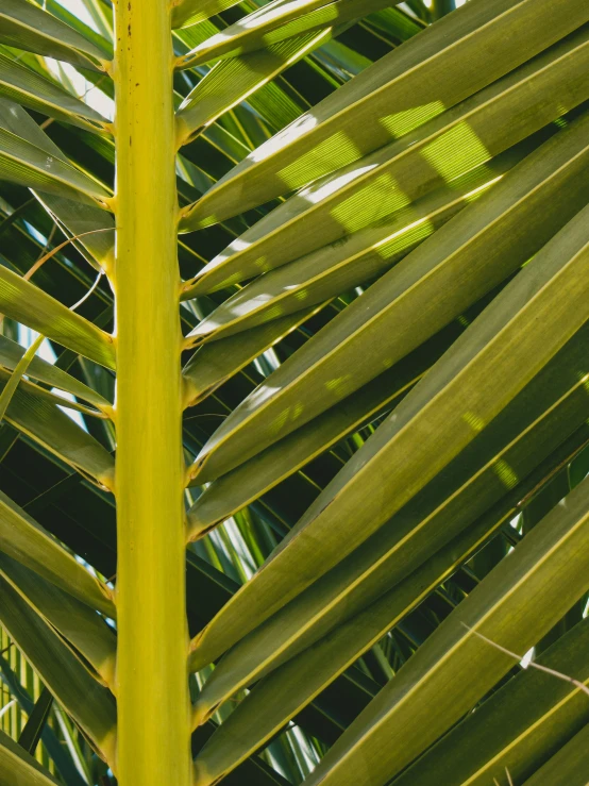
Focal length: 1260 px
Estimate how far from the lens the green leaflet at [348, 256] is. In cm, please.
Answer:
91.5 cm.
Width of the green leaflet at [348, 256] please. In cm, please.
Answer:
3.2 cm.
